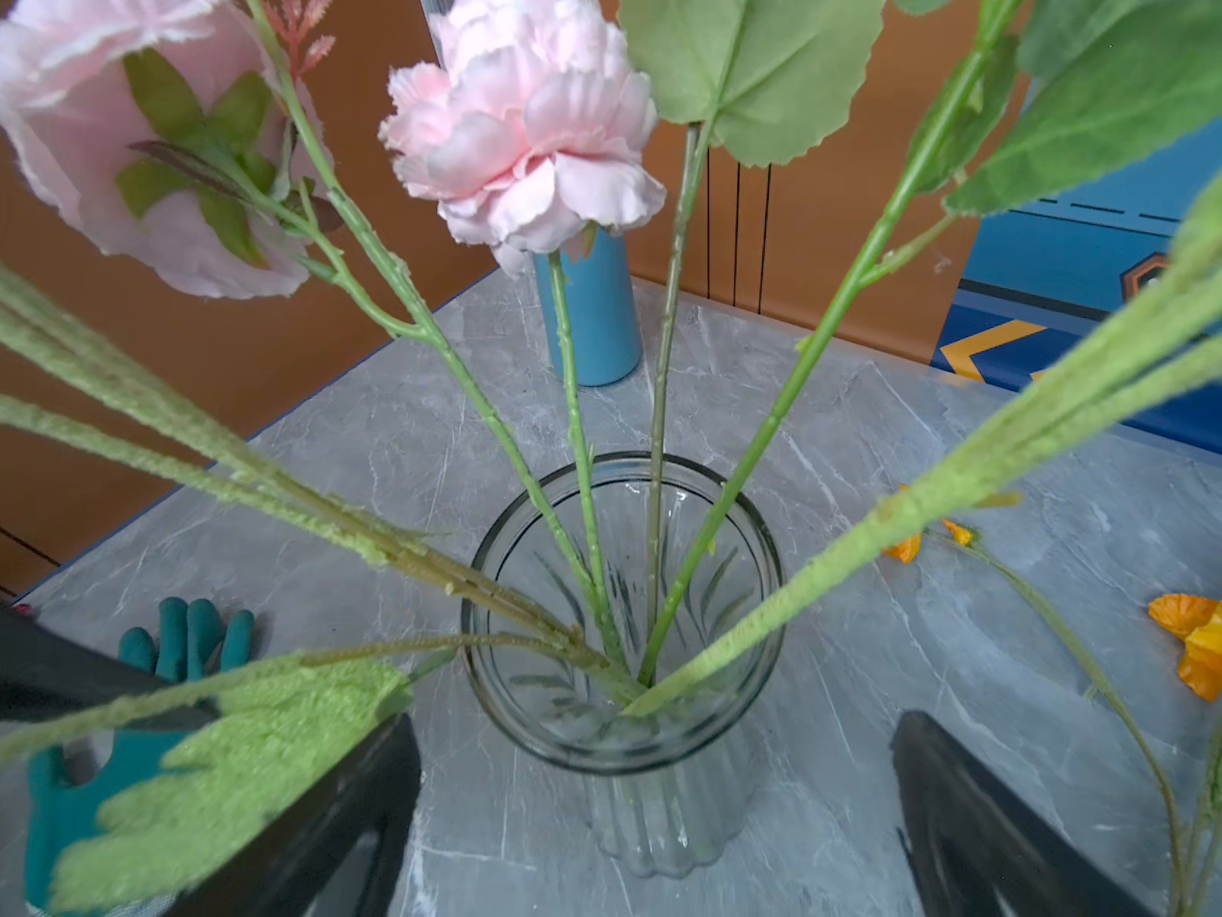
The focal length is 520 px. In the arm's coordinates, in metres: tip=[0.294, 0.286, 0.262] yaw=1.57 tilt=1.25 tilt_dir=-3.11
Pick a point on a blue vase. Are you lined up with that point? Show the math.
Blue vase: pixel (599, 300)
Going straight down, the gripper lands at: (698, 897)
Gap right in the image: about -0.061 m
Gap up in the image: about 0.397 m
Image right, in the arm's axes = (cos(yaw), sin(yaw)) = (cos(1.57), sin(1.57)) = (0.001, 1.000)
Image up, in the arm's axes = (-sin(yaw), cos(yaw)) = (-1.000, 0.001)
Move = gap right * image right + gap up * image up = -0.061 * (0.001, 1.000) + 0.397 * (-1.000, 0.001) = (-0.397, -0.061) m
Target = tip + move = (0.294, 0.286) + (-0.397, -0.061) = (-0.103, 0.225) m
Length of the move = sqrt((-0.397)^2 + (-0.061)^2) = 0.402 m
Lined up (within 0.02 m)? 0.402 >= 0.02, so no
